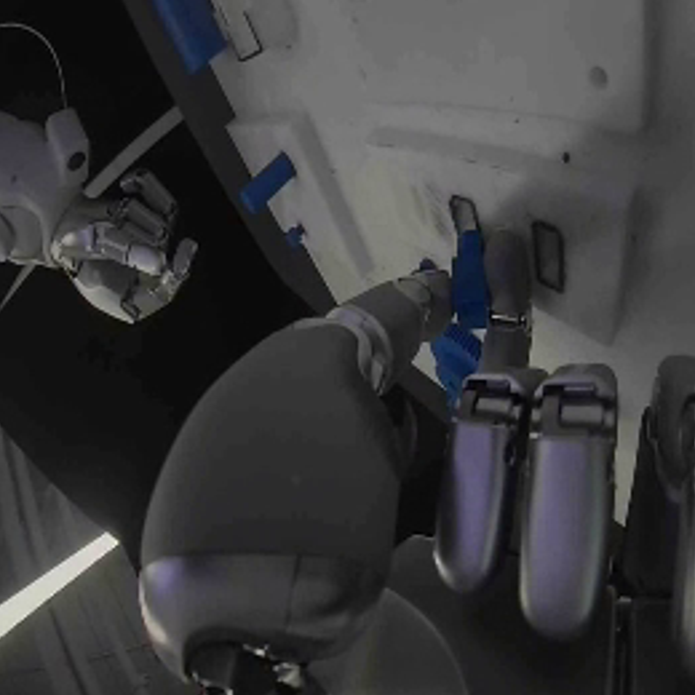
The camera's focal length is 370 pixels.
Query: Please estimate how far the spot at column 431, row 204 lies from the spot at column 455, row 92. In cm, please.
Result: approx 5 cm
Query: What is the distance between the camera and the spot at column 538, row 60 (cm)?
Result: 7 cm, roughly.
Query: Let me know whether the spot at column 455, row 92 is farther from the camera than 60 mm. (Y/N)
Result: Y
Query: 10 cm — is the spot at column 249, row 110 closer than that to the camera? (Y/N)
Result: N
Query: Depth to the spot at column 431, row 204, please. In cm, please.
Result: That's 14 cm.
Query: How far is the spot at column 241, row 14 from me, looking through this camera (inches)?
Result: 6 in from the camera.
